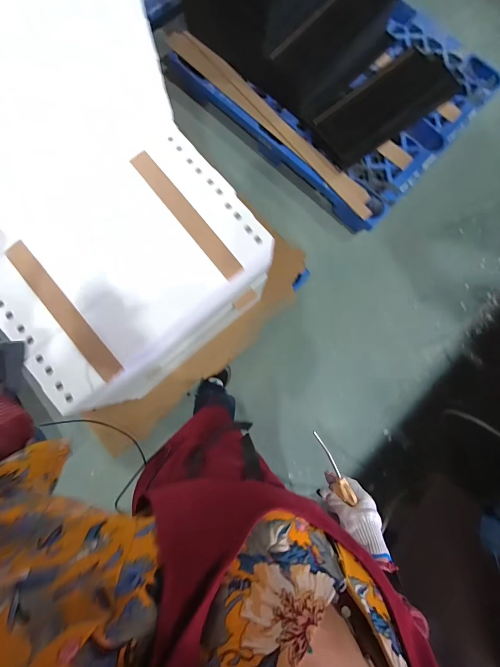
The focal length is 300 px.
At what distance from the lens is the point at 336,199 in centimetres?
132.2

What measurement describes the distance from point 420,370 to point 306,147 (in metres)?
1.08

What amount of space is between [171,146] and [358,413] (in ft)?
3.75

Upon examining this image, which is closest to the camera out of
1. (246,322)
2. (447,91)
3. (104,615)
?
(104,615)

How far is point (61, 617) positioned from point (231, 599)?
0.09 metres

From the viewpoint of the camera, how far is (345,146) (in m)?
1.24

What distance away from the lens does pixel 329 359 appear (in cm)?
125.9

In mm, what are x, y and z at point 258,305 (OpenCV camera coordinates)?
(33, -105, 1115)

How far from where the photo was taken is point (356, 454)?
1.22m

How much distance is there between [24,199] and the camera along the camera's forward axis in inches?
24.45

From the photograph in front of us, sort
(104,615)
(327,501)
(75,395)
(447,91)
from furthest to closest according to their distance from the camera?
(447,91), (75,395), (327,501), (104,615)

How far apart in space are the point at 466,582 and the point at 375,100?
5.910 feet

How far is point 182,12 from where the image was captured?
4.221ft

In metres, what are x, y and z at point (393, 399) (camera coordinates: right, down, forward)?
(0.603, 0.276, 1.250)

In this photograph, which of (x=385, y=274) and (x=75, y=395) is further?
(x=385, y=274)

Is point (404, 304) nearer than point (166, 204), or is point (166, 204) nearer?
point (166, 204)

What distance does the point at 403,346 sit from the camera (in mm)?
1262

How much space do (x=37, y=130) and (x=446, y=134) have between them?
1.50 metres

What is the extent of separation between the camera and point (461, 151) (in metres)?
1.41

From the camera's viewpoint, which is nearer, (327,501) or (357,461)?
(327,501)

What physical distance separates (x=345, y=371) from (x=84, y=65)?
3.940ft

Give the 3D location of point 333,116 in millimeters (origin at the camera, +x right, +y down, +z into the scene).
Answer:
(333, -865, 1188)

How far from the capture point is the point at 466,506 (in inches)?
41.59
